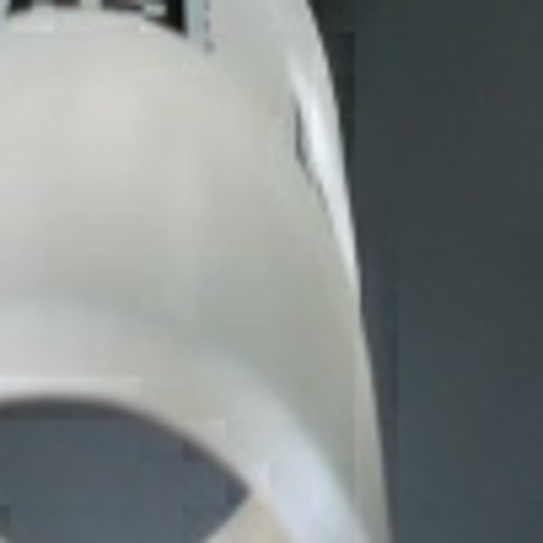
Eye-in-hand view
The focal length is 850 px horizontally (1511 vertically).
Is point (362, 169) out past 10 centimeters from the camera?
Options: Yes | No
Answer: Yes
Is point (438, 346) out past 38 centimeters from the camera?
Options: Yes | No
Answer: No
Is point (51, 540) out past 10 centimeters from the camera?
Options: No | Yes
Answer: Yes
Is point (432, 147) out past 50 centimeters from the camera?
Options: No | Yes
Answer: No
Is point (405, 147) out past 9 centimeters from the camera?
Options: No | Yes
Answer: Yes
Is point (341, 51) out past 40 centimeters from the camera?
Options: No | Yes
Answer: No
